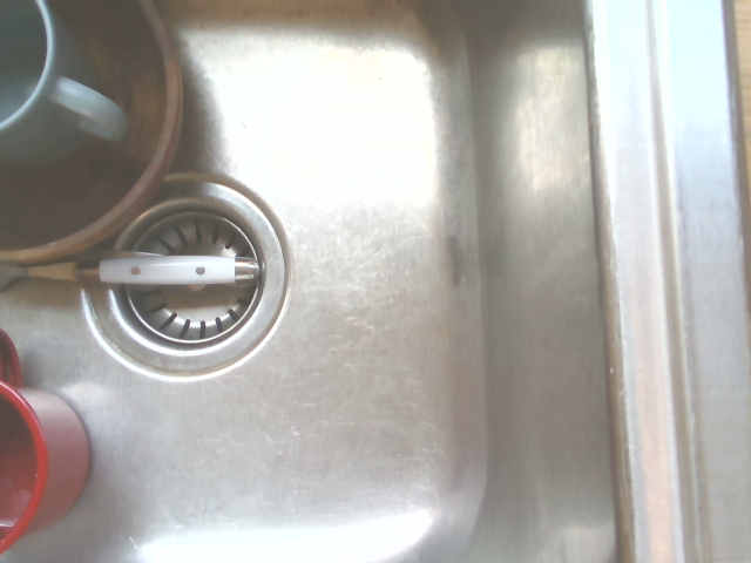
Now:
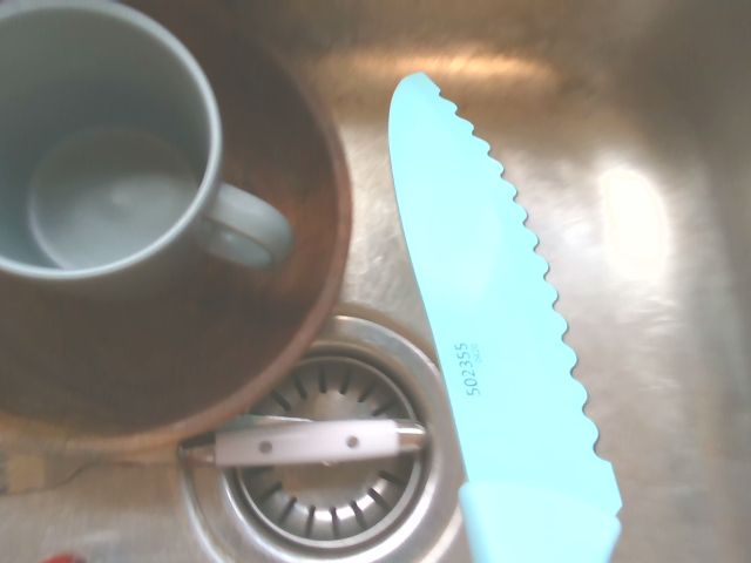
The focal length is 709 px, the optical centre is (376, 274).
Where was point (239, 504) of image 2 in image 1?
[124, 311]
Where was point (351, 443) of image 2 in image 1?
[199, 271]
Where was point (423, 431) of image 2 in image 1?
[256, 266]
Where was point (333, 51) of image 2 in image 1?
out of view
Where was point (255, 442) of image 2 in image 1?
[128, 267]
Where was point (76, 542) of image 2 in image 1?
[11, 329]
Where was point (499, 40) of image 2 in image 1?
out of view
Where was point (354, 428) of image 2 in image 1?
[204, 261]
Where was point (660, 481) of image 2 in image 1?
[432, 306]
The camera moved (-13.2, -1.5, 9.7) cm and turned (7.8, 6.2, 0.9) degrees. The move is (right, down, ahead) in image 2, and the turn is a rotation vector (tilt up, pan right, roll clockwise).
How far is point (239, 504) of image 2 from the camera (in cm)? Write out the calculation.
In image 1: (124, 311)
Lens distortion: small
Without the rotation = (124, 311) rotated by (-7.8, -6.2, -0.9) degrees = (30, 418)
Shift in x = 30 - 239 = -209 px
Pixels from centre = 30 - 376 = -346 px
Depth = (focal length * move right - pixels from centre * move ahead) / shift = (709 * (-13.2) - (-346) * 9.7) / (-209) = (-9358.8 - (-3356.2)) / (-209) = -6002.6 / (-209) = 28.7 cm
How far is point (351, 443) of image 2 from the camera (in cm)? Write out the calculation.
In image 1: (199, 271)
Lens distortion: small
Without the rotation = (199, 271) rotated by (-7.8, -6.2, -0.9) degrees = (113, 373)
Shift in x = 113 - 351 = -238 px
Pixels from centre = 113 - 376 = -263 px
Depth = (focal length * move right - pixels from centre * move ahead) / shift = (709 * (-13.2) - (-263) * 9.7) / (-238) = (-9358.8 - (-2551.1)) / (-238) = -6807.7 / (-238) = 28.6 cm
